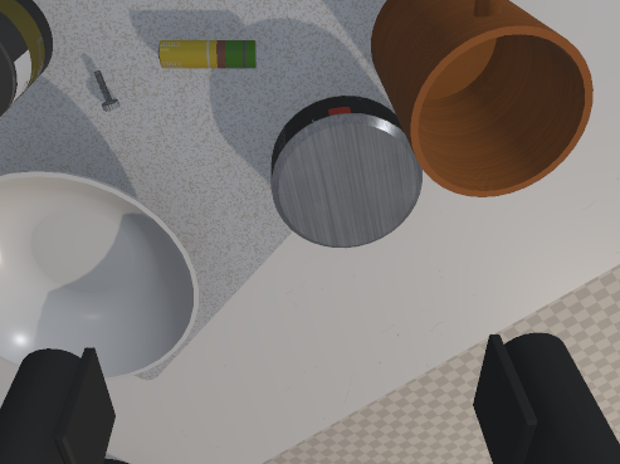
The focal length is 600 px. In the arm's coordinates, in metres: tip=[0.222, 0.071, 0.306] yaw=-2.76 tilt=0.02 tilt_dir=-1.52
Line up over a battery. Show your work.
Battery: at (208, 53)
Going straight down, the gripper lands at: (277, 38)
Error right in the image: about -0.037 m
Error up in the image: about -0.003 m
Image right, in the arm's axes = (cos(yaw), sin(yaw)) = (cos(-2.76), sin(-2.76)) = (-0.928, -0.372)
Image up, in the arm's axes = (-sin(yaw), cos(yaw)) = (0.372, -0.928)
Move = error right * image right + error up * image up = -0.037 * (-0.928, -0.372) + (-0.003) * (0.372, -0.928) = (0.033, 0.017) m
New position = tip + move = (0.222, 0.071) + (0.033, 0.017) = (0.255, 0.088) m
Length of the move = sqrt(0.033^2 + 0.017^2) = 0.037 m
Lined up before moving (within 0.02 m)? 0.037 >= 0.02, so no
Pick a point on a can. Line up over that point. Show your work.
Can: at (343, 172)
Going straight down, the gripper lands at: (277, 38)
Error right in the image: about 0.034 m
Error up in the image: about -0.064 m
Image right, in the arm's axes = (cos(yaw), sin(yaw)) = (cos(-2.76), sin(-2.76)) = (-0.928, -0.372)
Image up, in the arm's axes = (-sin(yaw), cos(yaw)) = (0.372, -0.928)
Move = error right * image right + error up * image up = 0.034 * (-0.928, -0.372) + (-0.064) * (0.372, -0.928) = (-0.055, 0.047) m
New position = tip + move = (0.222, 0.071) + (-0.055, 0.047) = (0.167, 0.118) m
Length of the move = sqrt((-0.055)^2 + 0.047^2) = 0.072 m
Lined up before moving (within 0.02 m)? 0.072 >= 0.02, so no
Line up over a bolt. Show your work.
Bolt: at (108, 99)
Going straight down, the gripper lands at: (277, 38)
Error right in the image: about -0.094 m
Error up in the image: about -0.028 m
Image right, in the arm's axes = (cos(yaw), sin(yaw)) = (cos(-2.76), sin(-2.76)) = (-0.928, -0.372)
Image up, in the arm's axes = (-sin(yaw), cos(yaw)) = (0.372, -0.928)
Move = error right * image right + error up * image up = -0.094 * (-0.928, -0.372) + (-0.028) * (0.372, -0.928) = (0.077, 0.061) m
New position = tip + move = (0.222, 0.071) + (0.077, 0.061) = (0.299, 0.132) m
Length of the move = sqrt(0.077^2 + 0.061^2) = 0.098 m
Lined up before moving (within 0.02 m)? 0.098 >= 0.02, so no
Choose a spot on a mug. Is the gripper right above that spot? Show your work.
Mug: at (487, 89)
Going straight down, the gripper lands at: (277, 38)
Error right in the image: about 0.109 m
Error up in the image: about -0.024 m
Image right, in the arm's axes = (cos(yaw), sin(yaw)) = (cos(-2.76), sin(-2.76)) = (-0.928, -0.372)
Image up, in the arm's axes = (-sin(yaw), cos(yaw)) = (0.372, -0.928)
Move = error right * image right + error up * image up = 0.109 * (-0.928, -0.372) + (-0.024) * (0.372, -0.928) = (-0.110, -0.018) m
New position = tip + move = (0.222, 0.071) + (-0.110, -0.018) = (0.112, 0.053) m
Length of the move = sqrt((-0.110)^2 + (-0.018)^2) = 0.111 m
Lined up (within 0.02 m)? 0.111 >= 0.02, so no
